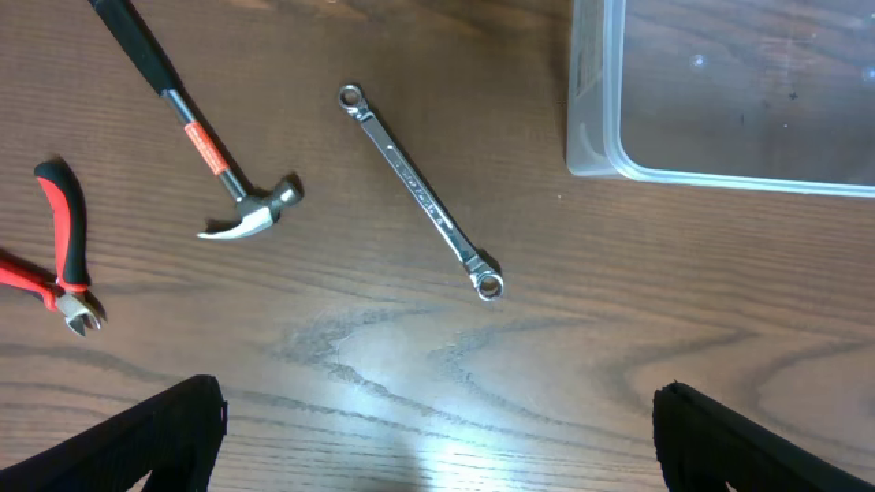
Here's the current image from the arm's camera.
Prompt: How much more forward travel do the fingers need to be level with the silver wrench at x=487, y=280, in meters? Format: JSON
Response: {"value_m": 0.183}

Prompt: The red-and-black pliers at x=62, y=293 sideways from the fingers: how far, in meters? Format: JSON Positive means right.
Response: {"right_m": -0.241}

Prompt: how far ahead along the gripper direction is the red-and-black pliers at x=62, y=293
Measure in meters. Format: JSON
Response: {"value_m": 0.167}

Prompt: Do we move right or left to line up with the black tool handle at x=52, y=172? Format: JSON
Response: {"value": "left"}

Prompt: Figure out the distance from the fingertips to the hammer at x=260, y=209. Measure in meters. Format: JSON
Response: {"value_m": 0.220}

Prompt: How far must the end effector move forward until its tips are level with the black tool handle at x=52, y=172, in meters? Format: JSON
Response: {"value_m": 0.197}

